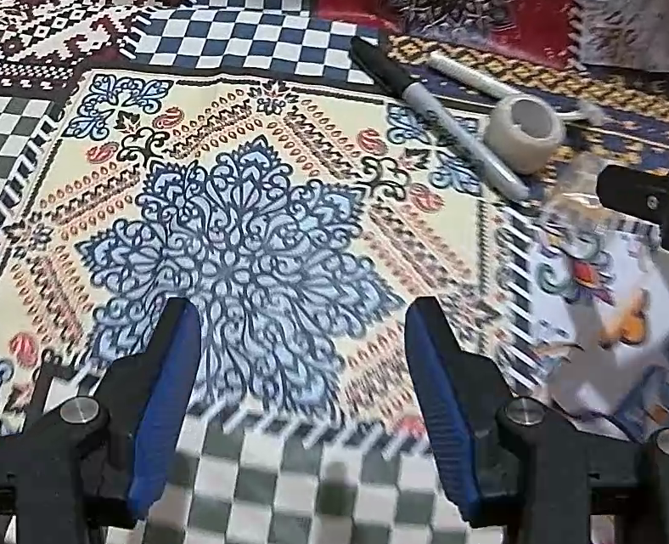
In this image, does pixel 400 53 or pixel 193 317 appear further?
pixel 400 53

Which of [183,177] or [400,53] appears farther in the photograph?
[400,53]

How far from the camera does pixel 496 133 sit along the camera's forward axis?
0.24 meters

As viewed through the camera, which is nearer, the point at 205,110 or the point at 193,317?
the point at 193,317

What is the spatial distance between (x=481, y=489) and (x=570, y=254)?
0.634 feet

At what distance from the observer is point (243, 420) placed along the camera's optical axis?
19.1 cm

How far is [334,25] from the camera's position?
0.29m

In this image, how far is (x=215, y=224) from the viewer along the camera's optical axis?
227 millimetres

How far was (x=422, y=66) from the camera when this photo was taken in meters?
0.28

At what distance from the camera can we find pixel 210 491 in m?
0.18

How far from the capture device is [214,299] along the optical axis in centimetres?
21.2

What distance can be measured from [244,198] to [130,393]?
157mm

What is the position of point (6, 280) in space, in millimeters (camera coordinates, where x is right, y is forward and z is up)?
(-148, 205, -10)

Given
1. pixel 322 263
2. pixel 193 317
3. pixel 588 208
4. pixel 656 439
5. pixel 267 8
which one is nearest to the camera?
pixel 656 439

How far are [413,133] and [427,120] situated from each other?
0.01m

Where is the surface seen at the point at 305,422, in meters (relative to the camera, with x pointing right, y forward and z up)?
(-0.011, 0.194, -0.058)

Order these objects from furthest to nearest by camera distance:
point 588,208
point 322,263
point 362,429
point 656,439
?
point 588,208
point 322,263
point 362,429
point 656,439

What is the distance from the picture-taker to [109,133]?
9.70 inches

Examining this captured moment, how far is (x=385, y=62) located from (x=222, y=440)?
0.21 m

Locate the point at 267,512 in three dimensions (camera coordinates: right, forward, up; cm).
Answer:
(-2.3, 17.7, -9.0)

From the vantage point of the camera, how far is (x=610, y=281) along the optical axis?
231 mm

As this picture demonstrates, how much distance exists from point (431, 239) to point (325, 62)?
12.1 centimetres

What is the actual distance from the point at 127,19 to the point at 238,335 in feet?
0.73
